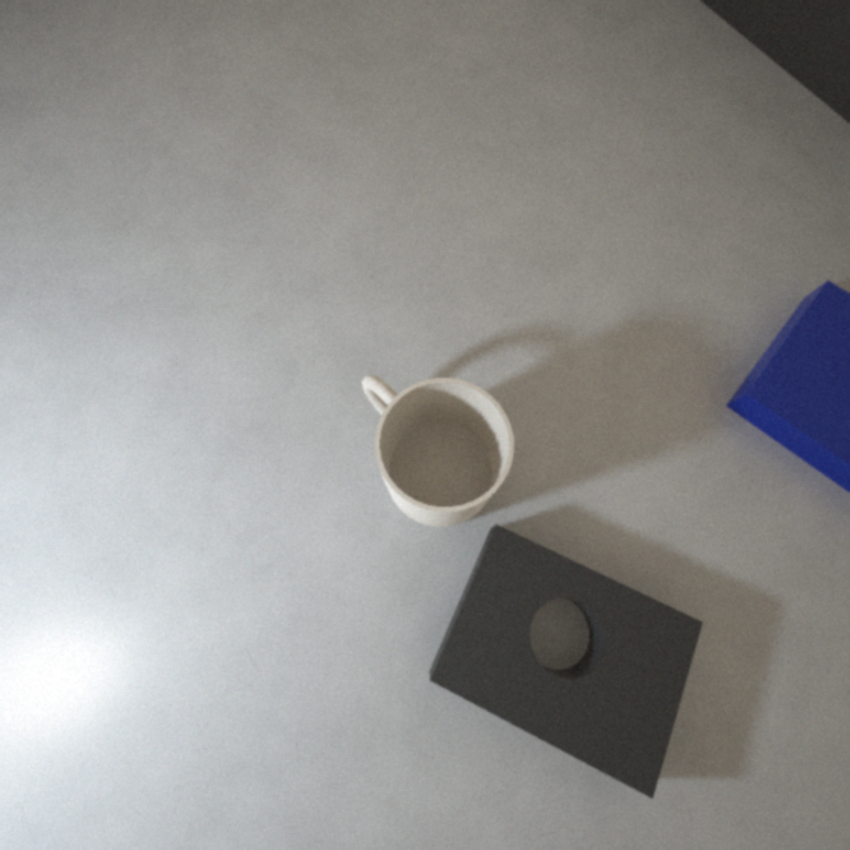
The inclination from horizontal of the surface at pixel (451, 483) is 0°.
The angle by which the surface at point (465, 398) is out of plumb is 0°.
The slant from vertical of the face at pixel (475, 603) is 90°.
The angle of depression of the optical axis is 73°.
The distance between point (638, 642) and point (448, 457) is 18 centimeters.
